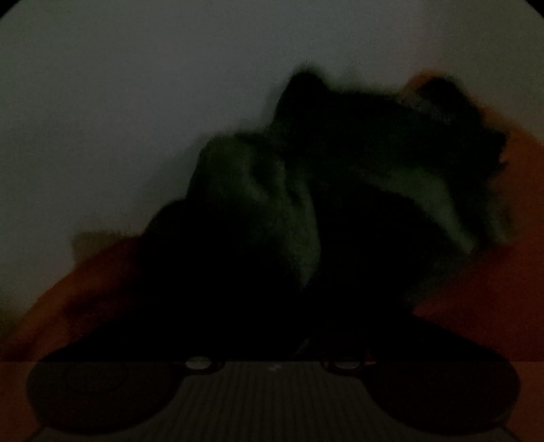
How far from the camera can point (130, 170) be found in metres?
0.203

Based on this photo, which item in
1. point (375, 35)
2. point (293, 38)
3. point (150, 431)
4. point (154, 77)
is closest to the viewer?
point (150, 431)

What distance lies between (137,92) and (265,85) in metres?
0.154

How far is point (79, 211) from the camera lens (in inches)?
7.08

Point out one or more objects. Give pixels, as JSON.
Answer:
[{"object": "clothes", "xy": [306, 210]}]

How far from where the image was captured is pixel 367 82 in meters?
0.423

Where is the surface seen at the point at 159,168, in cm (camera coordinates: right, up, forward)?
(-11.3, 6.2, 22.7)

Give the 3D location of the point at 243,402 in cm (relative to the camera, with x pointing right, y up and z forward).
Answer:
(-0.7, -3.9, 4.8)

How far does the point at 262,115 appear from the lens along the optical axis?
0.940 ft

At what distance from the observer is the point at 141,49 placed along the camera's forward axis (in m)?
0.143

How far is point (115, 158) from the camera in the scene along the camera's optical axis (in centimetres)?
18.4

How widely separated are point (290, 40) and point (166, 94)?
0.553 ft

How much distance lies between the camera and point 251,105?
0.874ft

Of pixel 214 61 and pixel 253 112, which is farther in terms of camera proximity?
pixel 253 112

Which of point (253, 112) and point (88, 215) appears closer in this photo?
point (88, 215)

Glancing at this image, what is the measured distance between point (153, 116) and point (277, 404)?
229mm

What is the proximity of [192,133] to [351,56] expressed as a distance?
313mm

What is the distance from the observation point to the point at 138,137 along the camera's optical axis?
192mm
